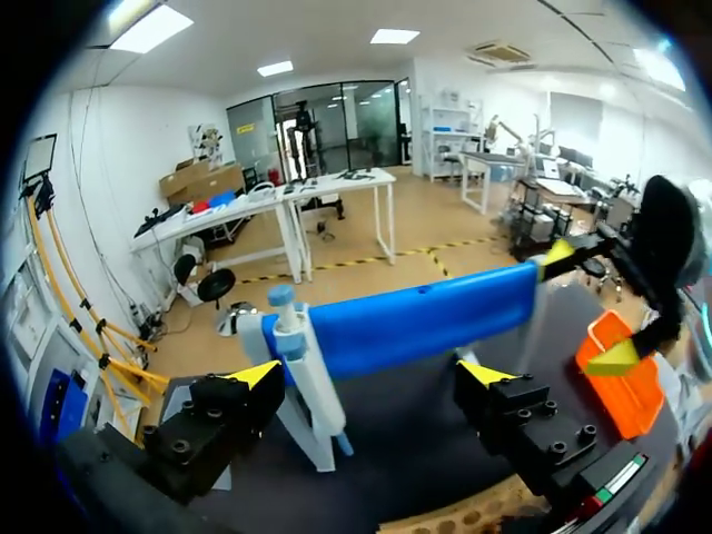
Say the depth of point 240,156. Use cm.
Approximately 441.8 cm
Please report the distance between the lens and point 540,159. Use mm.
Approximately 1475 mm
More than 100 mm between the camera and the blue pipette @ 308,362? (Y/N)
Y
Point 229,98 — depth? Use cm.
Approximately 350.6 cm
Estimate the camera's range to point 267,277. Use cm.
Approximately 205.9 cm
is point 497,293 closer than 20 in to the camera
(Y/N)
Y
